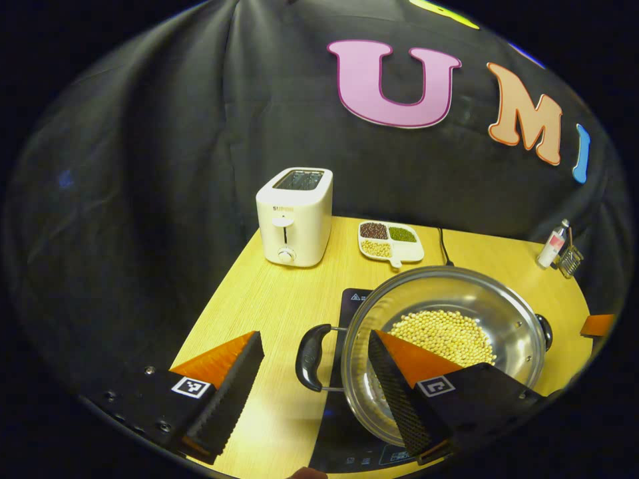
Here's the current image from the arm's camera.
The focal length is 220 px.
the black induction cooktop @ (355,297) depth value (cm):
29.4
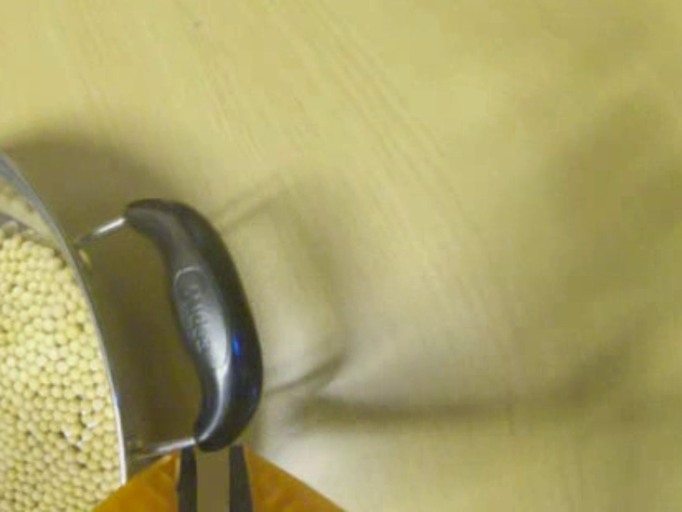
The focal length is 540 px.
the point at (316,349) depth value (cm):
20.6
